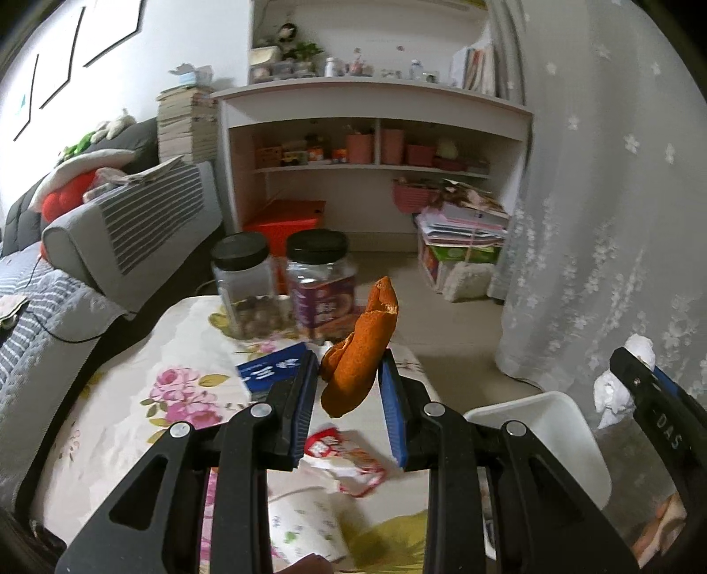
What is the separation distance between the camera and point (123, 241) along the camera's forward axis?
1.690 ft

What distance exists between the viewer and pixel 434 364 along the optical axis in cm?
72.0

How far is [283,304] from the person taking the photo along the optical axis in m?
0.47

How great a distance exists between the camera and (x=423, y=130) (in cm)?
96.6

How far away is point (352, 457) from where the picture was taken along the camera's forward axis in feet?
0.76

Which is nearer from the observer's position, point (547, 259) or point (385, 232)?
point (547, 259)

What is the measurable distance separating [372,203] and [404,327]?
0.62 meters

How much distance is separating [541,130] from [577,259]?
1.157 feet

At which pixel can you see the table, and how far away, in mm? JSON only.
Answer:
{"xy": [146, 353], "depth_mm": 392}

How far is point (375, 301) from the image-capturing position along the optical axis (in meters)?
0.12

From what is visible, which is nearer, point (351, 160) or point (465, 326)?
point (465, 326)

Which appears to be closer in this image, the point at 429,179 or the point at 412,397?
the point at 412,397

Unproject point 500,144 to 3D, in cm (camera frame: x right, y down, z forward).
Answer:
(58.2, -56.5, 81.0)

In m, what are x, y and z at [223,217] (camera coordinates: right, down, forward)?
(-0.558, -0.331, 1.093)

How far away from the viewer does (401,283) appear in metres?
1.08

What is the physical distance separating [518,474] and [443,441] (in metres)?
0.02

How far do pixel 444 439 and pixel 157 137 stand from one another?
4.083 ft

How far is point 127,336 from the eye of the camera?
1.514 feet
